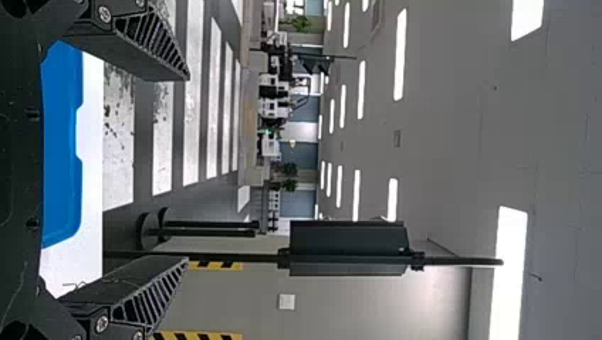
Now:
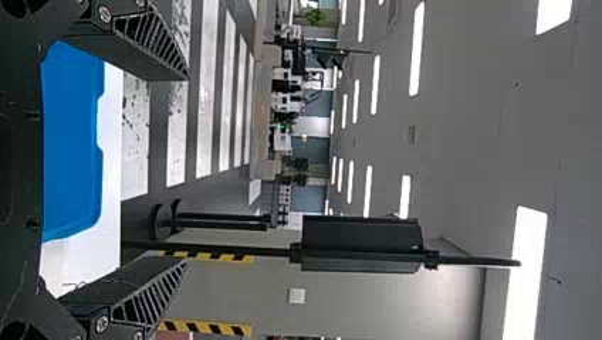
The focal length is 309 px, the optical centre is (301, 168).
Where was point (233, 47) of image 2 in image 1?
[219, 53]
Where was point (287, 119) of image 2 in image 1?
[275, 125]
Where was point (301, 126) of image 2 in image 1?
[289, 132]
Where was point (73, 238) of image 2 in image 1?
[51, 249]
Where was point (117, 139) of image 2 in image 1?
[98, 150]
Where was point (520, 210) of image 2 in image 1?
[502, 210]
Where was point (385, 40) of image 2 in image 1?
[370, 46]
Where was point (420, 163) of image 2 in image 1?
[406, 166]
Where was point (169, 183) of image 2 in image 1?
[155, 191]
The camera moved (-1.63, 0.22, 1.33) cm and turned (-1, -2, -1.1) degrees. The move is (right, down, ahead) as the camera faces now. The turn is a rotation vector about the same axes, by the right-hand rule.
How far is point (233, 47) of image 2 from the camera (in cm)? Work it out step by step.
Same point in image 1: (219, 53)
Lens distortion: small
With the camera's turn undone = (219, 53) rotated by (1, 2, 1.1) degrees = (232, 46)
Disparity in x = 232 - 233 = -1 px, too small to triangulate
Estimated depth ≈ 463.3 cm
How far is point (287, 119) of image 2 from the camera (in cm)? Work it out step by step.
Same point in image 1: (275, 125)
Lens distortion: small
With the camera's turn undone = (275, 125) rotated by (1, 2, 1.1) degrees = (287, 119)
Disparity in x = 287 - 287 = 0 px, too small to triangulate
Estimated depth ≈ 1044.7 cm
